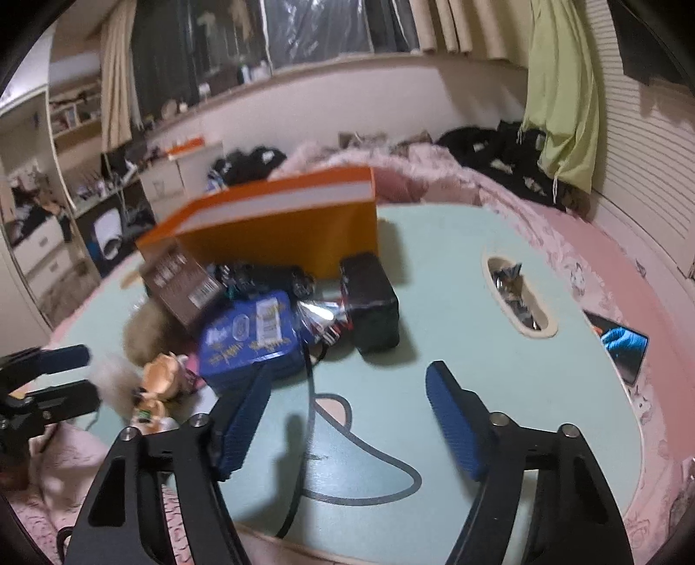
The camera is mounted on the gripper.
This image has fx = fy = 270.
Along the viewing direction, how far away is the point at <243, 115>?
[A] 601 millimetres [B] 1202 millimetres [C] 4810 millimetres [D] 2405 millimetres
B
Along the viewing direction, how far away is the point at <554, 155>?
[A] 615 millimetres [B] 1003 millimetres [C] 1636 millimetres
A
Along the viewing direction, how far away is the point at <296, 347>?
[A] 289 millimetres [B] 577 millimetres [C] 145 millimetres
C
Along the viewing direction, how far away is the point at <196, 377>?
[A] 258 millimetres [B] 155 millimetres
B
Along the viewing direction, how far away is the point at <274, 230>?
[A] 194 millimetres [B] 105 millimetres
A
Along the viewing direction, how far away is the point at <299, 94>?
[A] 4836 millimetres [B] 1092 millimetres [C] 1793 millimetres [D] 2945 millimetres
B
